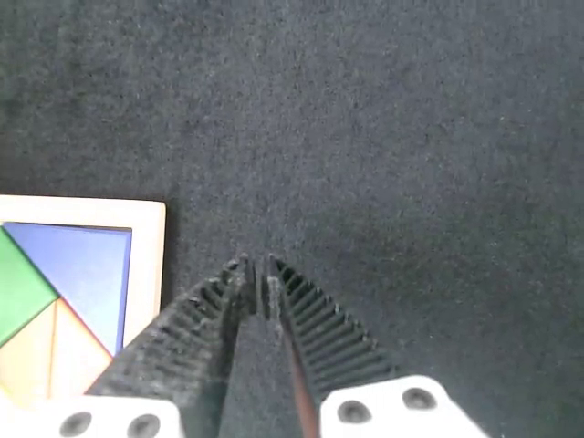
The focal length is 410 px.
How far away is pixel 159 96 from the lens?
0.163 metres

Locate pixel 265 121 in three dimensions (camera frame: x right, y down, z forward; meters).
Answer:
(-0.009, -0.036, 0.163)

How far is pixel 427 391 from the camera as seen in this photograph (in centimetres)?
7.8

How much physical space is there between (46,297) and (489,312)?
165 mm

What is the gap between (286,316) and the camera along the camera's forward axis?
0.346 ft

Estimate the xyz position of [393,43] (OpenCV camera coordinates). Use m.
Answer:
(0.042, -0.067, 0.164)

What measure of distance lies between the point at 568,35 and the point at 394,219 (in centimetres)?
10.1

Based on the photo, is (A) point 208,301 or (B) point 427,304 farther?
(B) point 427,304

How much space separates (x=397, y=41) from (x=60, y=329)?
16.7 centimetres

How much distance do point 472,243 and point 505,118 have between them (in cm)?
5.1

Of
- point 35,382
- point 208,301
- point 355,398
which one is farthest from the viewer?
point 35,382

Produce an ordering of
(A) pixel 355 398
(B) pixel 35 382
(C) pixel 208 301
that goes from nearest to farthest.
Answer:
(A) pixel 355 398, (C) pixel 208 301, (B) pixel 35 382

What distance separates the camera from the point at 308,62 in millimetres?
163

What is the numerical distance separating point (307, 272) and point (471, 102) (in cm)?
9.2

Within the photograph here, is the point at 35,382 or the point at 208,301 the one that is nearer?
the point at 208,301

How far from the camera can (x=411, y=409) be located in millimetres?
76

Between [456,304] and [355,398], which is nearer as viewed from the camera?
[355,398]

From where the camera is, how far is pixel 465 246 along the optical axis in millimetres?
160

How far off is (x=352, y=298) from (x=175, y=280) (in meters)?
0.068

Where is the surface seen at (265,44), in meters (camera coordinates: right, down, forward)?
(-0.008, -0.066, 0.164)

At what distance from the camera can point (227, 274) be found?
12.0cm

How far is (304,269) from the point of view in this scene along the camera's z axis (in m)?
0.160

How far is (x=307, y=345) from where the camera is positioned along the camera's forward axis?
9.3cm
